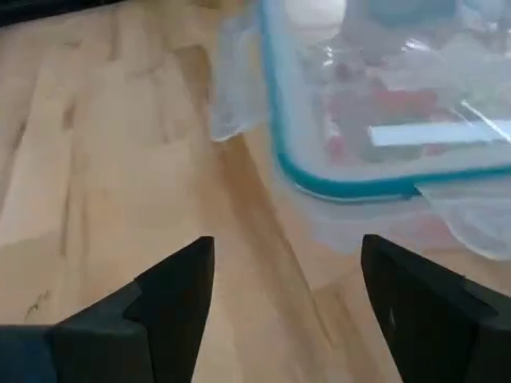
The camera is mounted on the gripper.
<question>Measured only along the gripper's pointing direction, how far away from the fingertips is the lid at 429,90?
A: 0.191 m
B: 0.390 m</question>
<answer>A</answer>
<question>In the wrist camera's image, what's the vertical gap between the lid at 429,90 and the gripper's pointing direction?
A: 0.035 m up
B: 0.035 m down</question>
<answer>A</answer>
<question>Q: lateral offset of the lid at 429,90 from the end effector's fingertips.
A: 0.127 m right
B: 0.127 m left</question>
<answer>A</answer>
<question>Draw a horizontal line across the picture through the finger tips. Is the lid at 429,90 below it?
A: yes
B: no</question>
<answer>B</answer>
